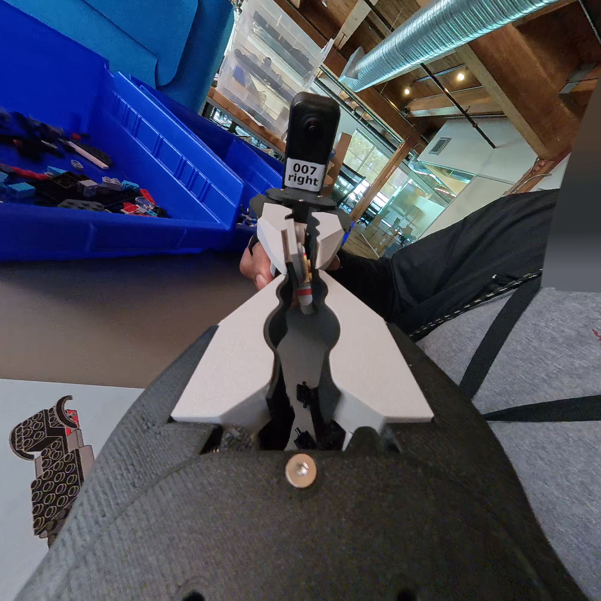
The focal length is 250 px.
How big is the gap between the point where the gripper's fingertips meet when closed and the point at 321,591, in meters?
0.130

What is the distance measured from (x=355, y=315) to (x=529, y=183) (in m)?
4.861

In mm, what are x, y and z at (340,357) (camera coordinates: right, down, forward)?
(13, 18, 81)

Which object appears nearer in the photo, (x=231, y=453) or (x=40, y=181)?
(x=231, y=453)

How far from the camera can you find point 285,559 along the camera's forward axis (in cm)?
4.0

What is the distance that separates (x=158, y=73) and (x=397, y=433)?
576 millimetres

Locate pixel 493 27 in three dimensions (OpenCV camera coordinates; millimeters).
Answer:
(1548, -2188, 2020)

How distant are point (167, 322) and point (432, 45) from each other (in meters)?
3.961

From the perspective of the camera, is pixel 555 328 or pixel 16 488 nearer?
pixel 16 488

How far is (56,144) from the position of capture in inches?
11.79

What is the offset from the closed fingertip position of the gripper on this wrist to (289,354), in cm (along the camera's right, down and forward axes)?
(-1.2, 7.6, 12.4)

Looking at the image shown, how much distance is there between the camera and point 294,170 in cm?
26.0

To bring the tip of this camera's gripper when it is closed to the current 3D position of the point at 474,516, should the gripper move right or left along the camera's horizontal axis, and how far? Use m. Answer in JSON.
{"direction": "right", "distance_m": 0.030}

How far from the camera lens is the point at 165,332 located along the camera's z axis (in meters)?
0.205

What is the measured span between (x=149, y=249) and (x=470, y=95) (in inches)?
230.07

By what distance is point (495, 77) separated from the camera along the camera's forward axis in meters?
2.878

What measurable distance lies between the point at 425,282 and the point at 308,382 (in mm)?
250

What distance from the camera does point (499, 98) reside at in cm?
308.8

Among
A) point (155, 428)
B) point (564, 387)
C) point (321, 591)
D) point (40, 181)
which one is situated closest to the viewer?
point (321, 591)

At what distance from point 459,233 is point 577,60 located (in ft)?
14.934

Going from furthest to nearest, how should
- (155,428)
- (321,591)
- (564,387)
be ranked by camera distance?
(564,387), (155,428), (321,591)

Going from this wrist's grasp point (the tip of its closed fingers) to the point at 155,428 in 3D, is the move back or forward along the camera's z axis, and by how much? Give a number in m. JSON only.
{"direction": "back", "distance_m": 0.091}

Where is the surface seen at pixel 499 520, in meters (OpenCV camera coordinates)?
(0.037, 0.041, 0.047)

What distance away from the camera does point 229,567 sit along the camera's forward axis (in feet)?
0.129

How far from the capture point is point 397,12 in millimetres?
3773

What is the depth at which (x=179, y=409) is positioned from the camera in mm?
66

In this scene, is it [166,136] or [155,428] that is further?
[166,136]
